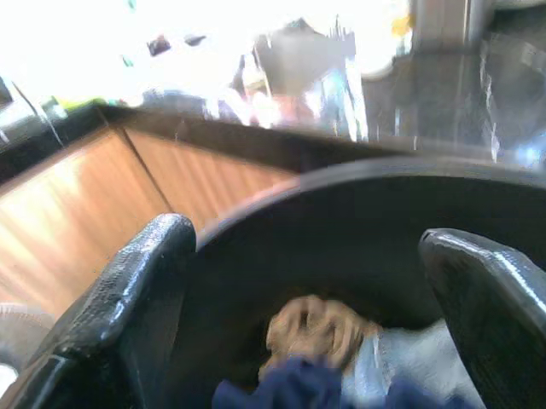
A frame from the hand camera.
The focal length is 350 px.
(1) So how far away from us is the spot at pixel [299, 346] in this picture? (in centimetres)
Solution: It's 27.6 centimetres away.
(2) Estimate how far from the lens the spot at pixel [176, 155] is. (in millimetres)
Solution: About 906 millimetres.
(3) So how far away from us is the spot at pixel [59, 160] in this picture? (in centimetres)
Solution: Around 98.1 centimetres.
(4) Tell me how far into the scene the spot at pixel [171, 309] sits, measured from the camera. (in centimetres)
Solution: The camera is 8.0 centimetres from the spot at pixel [171, 309].
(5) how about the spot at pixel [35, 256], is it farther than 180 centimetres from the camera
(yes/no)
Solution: No.
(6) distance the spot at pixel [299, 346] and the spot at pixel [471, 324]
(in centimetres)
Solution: That's roughly 21.7 centimetres.
